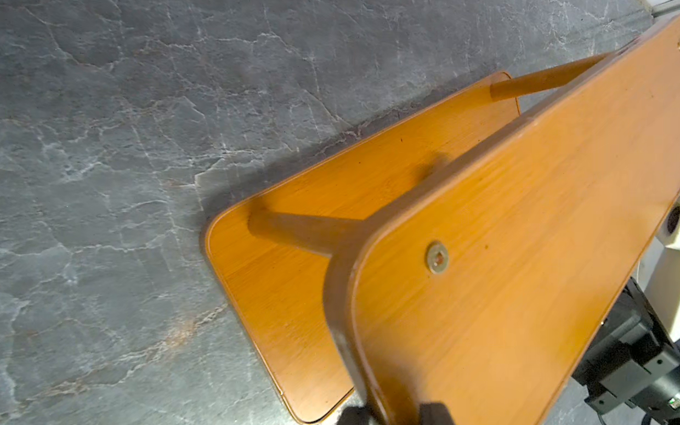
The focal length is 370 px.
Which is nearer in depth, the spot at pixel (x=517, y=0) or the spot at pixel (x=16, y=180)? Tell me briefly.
The spot at pixel (x=16, y=180).

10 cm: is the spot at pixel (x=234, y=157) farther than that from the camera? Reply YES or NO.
YES.

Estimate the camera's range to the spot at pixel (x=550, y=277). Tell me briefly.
Roughly 12.5 cm from the viewpoint.

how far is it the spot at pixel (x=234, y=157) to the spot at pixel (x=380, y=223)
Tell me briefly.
Around 14.3 cm.

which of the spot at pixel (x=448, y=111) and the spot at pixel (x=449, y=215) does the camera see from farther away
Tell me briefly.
Probably the spot at pixel (x=448, y=111).

